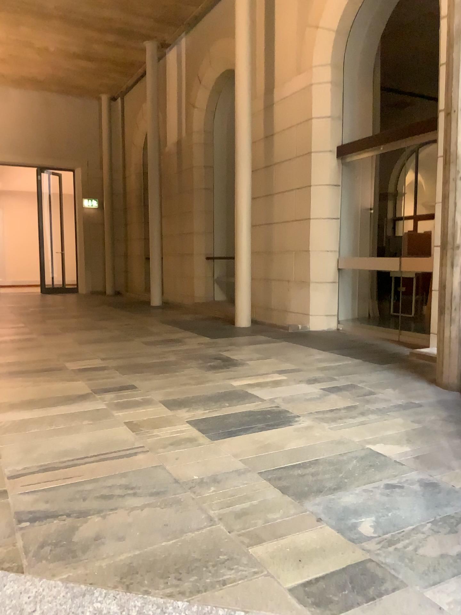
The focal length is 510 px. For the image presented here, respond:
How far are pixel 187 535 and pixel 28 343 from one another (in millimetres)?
3755

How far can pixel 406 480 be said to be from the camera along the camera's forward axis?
2.01m

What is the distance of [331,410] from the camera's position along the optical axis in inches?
115

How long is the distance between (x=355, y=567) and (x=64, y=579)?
0.81 meters

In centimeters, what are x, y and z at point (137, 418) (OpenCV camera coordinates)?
(-50, 64, 279)

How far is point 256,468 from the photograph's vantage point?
213cm

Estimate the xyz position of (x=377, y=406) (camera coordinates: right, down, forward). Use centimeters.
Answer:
(86, 61, 298)

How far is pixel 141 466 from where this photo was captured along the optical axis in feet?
7.06

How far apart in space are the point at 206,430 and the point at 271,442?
14.2 inches

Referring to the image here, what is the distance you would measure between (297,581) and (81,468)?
3.58 ft

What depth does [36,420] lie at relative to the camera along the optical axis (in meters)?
2.73

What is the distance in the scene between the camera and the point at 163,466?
2158mm

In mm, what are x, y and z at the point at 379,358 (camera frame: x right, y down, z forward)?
(1258, 480, 4305)

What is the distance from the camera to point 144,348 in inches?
188

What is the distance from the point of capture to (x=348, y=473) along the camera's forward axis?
2076 mm

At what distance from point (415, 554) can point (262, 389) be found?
1938mm

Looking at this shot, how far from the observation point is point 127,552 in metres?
1.53
